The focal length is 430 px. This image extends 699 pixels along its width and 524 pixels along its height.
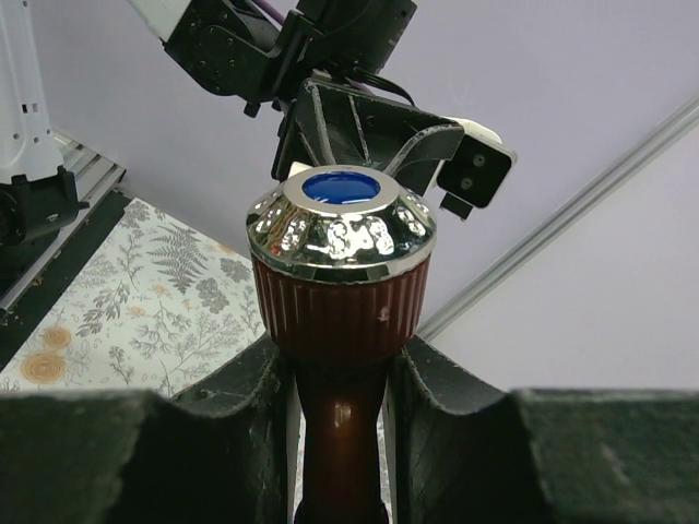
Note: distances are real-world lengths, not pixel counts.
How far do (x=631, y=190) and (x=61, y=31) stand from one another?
96.8 cm

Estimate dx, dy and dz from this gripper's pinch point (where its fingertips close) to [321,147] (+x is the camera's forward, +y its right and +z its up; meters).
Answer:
(0.044, -0.010, 0.070)

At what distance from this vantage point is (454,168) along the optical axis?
29.3 centimetres

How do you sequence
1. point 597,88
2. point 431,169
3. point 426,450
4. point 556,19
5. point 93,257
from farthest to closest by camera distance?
1. point 597,88
2. point 556,19
3. point 93,257
4. point 431,169
5. point 426,450

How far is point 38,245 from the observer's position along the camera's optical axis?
1.751ft

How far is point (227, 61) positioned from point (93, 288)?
39.9 cm

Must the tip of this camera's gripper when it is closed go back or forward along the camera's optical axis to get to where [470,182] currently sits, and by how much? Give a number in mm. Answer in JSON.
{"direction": "forward", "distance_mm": 144}

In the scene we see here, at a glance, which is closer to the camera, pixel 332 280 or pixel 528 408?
pixel 528 408

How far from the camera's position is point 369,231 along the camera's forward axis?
0.074 metres

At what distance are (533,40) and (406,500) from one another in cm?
75.1

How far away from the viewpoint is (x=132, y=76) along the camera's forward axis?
26.13 inches

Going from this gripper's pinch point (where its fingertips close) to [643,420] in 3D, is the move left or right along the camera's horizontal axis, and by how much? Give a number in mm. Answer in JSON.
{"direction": "right", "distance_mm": 25}

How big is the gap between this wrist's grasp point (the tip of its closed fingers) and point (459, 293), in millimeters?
863

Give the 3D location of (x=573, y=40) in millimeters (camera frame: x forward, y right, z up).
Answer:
(663, 354, 349)

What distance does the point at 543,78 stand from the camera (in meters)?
0.694

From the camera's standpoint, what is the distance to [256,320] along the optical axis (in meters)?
0.714

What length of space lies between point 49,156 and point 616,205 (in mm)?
865

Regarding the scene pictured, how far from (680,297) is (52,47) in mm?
999

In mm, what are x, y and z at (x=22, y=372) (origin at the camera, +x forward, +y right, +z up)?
(437, -336, -113)

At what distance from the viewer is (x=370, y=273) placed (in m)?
0.071

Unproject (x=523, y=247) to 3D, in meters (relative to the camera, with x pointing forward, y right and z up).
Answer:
(0.883, 0.364, 0.034)

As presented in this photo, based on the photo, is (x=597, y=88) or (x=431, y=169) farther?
(x=597, y=88)

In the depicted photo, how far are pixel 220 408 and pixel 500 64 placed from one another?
749mm

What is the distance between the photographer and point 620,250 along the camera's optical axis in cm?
73.0

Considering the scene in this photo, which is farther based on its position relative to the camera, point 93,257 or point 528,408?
point 93,257

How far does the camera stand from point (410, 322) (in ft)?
0.285

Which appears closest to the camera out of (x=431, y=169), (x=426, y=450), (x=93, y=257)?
(x=426, y=450)
